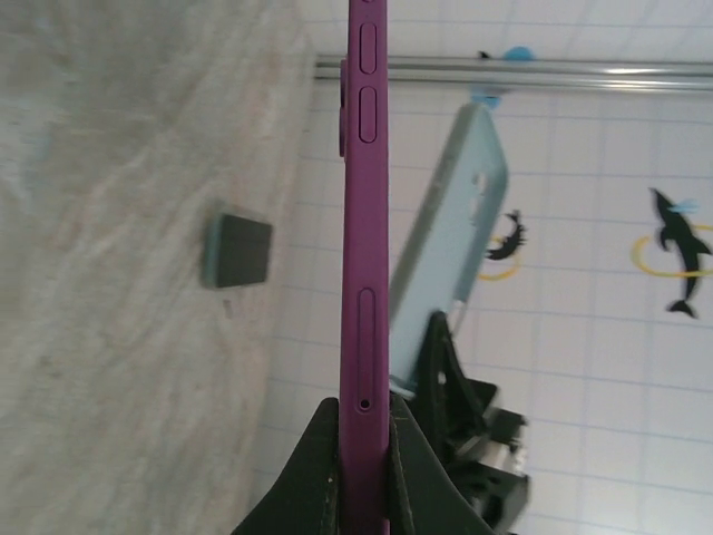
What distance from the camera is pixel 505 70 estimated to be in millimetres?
663

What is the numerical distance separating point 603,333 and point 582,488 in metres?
0.21

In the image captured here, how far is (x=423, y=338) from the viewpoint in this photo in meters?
0.23

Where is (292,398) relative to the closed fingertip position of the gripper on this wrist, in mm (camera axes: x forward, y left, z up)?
(569, 97, -163)

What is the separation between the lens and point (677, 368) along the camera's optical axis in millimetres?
594

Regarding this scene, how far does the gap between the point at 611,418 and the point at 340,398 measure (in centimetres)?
65.9

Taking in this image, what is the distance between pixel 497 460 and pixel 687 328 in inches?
19.61

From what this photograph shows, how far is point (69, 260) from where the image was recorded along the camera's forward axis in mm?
249

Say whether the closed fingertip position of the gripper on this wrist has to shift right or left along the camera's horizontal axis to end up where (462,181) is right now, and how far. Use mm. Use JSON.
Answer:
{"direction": "right", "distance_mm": 53}

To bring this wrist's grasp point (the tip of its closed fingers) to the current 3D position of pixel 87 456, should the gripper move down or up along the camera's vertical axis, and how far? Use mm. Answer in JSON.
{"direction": "down", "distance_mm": 88}

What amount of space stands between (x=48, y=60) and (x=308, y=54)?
46.3 centimetres

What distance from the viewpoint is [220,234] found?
398 millimetres

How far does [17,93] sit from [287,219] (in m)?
0.41

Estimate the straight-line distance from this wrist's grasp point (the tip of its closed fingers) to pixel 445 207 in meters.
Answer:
0.14

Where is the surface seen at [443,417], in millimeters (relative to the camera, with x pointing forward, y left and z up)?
(216, -44, -73)

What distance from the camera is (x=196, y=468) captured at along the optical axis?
0.42 m

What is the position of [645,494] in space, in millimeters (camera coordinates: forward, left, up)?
(578, -389, -301)

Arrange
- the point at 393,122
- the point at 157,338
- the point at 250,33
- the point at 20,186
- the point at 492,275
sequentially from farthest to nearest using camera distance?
the point at 393,122 > the point at 492,275 > the point at 250,33 > the point at 157,338 > the point at 20,186

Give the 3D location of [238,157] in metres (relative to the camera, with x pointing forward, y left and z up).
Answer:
(0.446, 0.119, 0.115)

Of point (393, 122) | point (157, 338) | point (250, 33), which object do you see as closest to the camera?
point (157, 338)

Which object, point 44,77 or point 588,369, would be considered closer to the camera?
point 44,77

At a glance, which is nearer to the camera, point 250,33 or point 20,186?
point 20,186

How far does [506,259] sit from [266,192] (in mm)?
362

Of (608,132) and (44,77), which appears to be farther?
(608,132)

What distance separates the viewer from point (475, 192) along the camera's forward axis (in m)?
0.24

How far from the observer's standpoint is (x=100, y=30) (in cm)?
25.4

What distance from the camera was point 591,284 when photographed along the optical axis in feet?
2.06
